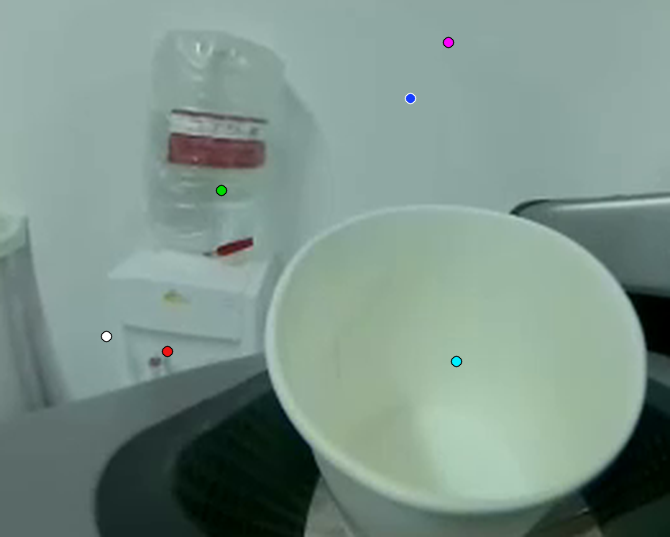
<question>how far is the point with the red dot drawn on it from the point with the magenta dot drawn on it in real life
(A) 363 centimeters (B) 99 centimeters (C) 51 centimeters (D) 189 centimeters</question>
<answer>B</answer>
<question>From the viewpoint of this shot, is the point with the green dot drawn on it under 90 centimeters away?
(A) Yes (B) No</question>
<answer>A</answer>
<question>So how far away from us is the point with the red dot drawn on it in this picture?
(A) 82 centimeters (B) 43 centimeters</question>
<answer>A</answer>
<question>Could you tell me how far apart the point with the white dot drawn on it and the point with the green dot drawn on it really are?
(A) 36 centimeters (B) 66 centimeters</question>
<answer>B</answer>
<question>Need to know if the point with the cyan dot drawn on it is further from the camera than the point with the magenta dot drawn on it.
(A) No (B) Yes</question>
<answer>A</answer>
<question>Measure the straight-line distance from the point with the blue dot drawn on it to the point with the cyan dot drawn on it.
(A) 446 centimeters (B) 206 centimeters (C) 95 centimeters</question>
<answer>C</answer>
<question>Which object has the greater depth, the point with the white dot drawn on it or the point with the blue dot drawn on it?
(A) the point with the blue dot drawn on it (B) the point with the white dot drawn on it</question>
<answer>B</answer>
